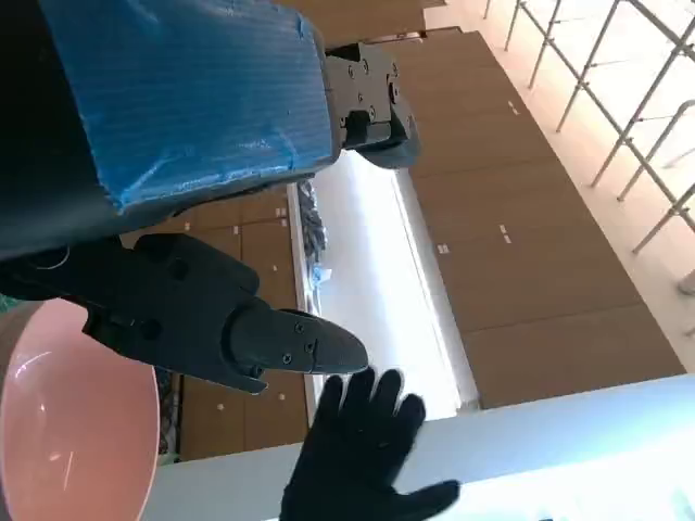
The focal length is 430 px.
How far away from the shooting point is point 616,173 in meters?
2.84

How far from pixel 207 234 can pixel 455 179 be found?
140.6cm

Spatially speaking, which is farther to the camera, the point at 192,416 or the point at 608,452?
the point at 192,416

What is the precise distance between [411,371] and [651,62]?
2.69 m

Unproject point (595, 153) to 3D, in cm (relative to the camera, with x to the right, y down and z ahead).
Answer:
(175.8, -77.4, 297.5)

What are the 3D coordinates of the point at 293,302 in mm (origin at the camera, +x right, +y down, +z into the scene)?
(-251, 187, 2047)

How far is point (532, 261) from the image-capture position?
2.09 m

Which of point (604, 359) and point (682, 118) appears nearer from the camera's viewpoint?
point (604, 359)

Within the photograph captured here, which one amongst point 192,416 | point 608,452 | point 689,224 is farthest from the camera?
point 689,224

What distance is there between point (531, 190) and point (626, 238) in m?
0.79

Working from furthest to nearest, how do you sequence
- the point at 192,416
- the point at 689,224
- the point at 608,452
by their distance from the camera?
1. the point at 689,224
2. the point at 192,416
3. the point at 608,452

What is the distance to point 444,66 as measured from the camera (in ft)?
9.80

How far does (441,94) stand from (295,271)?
161.9cm

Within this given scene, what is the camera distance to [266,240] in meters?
2.24

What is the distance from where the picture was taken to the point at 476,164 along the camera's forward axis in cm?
246.8

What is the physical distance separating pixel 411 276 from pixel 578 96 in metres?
2.22

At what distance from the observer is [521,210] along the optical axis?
2265 mm

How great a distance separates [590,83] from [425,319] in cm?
245.4

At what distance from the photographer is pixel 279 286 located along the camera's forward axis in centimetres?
209.3

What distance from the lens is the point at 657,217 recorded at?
2.63 meters

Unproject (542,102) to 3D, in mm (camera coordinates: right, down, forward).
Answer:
(1522, -1247, 3277)

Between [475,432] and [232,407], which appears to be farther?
[232,407]

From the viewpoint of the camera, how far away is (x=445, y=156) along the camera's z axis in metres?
2.52
